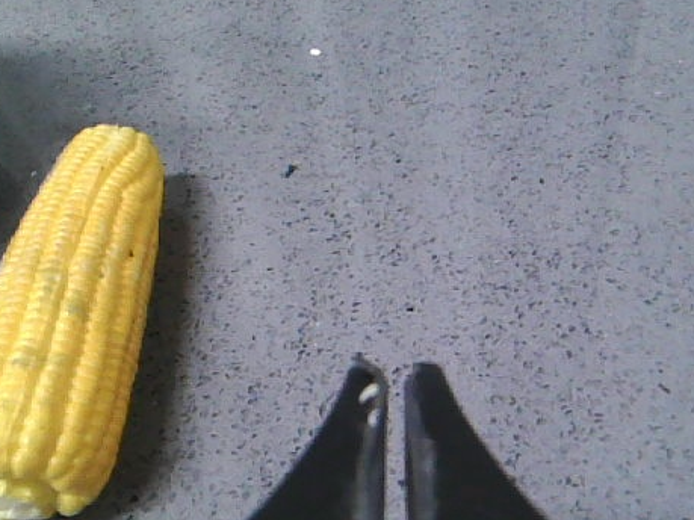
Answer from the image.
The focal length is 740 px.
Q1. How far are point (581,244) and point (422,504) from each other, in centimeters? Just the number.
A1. 22.5

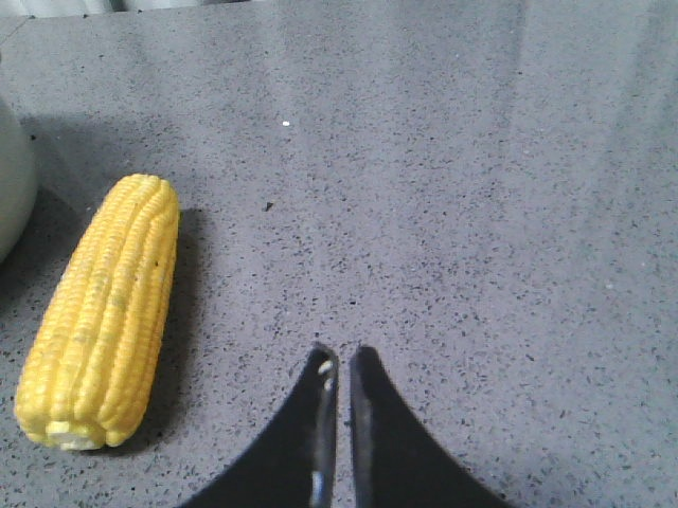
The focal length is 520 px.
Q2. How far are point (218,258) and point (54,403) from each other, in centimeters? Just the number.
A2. 12.3

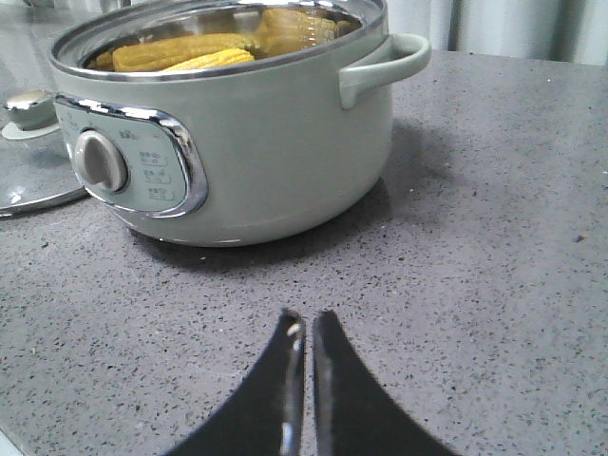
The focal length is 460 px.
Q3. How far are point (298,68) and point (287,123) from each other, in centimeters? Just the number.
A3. 3.1

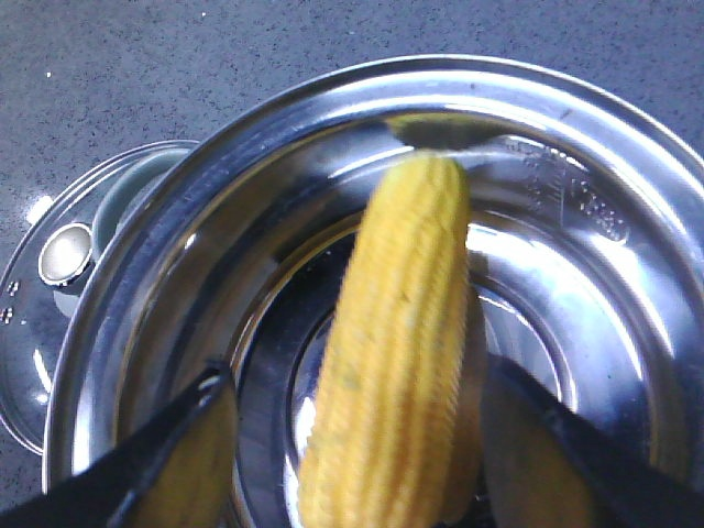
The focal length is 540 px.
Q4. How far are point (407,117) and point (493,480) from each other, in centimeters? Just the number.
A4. 14.4

